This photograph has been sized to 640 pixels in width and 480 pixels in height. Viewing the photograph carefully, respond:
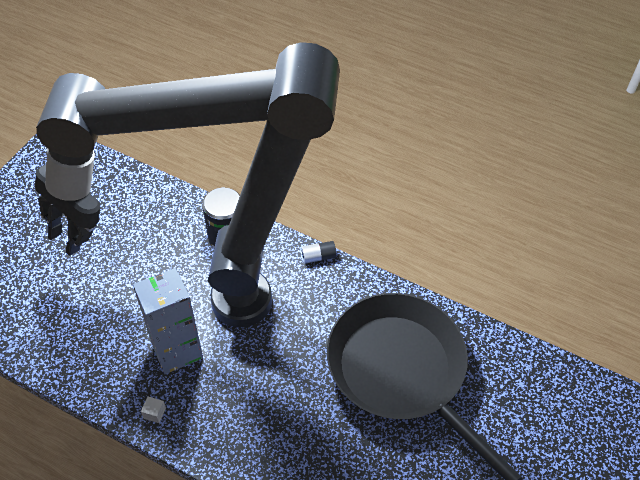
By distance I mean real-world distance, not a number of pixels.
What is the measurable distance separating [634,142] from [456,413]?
62.41 inches

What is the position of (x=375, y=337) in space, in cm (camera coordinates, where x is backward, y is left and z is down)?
(-145.0, -9.9, 17.3)

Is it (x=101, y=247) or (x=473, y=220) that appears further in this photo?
(x=473, y=220)

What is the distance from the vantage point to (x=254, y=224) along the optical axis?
4.059ft

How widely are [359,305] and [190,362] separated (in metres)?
0.312

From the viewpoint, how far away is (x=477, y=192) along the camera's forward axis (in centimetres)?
245.0

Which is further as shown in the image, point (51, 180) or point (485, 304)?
point (485, 304)

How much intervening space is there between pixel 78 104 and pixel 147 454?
57.2 cm

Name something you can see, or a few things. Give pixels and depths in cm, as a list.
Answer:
- block [153, 409]: 133.9 cm
- box [169, 320]: 128.2 cm

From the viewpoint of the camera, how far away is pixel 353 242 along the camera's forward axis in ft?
7.669

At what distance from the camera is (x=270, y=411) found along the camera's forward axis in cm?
137.0

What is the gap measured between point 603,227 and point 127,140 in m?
1.466

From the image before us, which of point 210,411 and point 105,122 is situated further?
point 210,411

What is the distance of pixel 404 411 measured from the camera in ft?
4.492

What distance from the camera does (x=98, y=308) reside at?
1481 millimetres

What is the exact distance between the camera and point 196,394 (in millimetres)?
1386

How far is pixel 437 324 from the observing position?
144.6 cm

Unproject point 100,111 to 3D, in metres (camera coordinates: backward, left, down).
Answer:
(-1.143, 0.308, -0.180)
